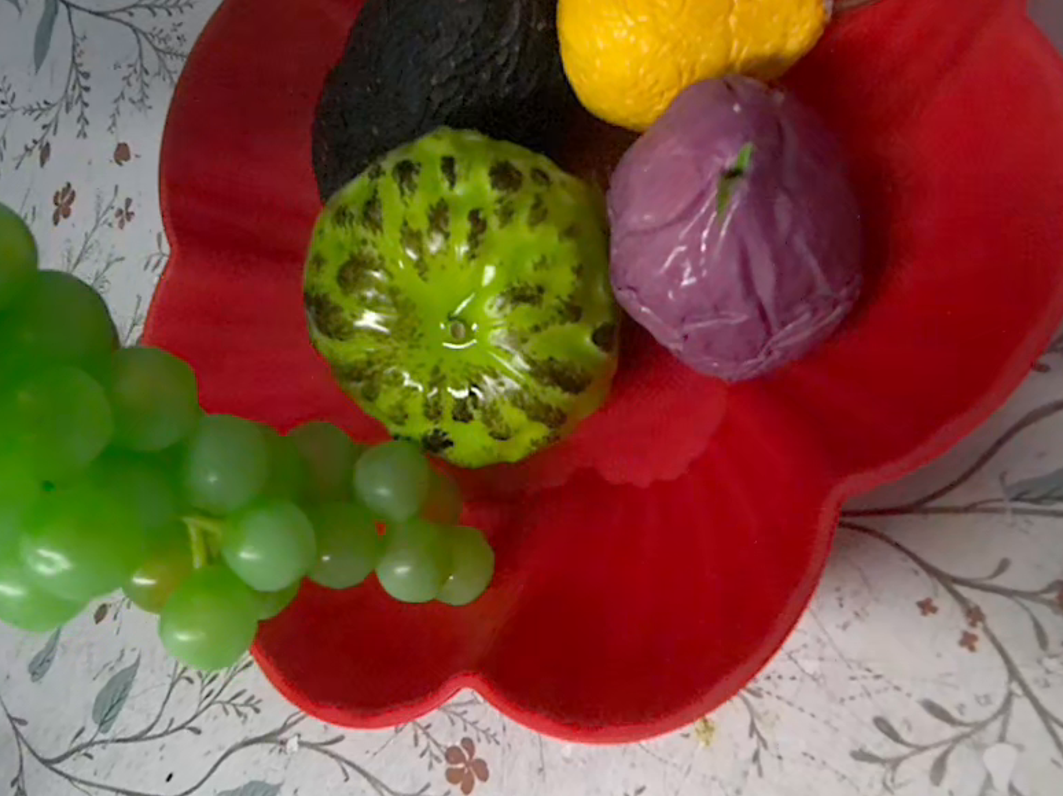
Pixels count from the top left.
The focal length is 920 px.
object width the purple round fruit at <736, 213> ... 5.5 cm.
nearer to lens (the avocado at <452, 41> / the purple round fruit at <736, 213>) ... The purple round fruit.
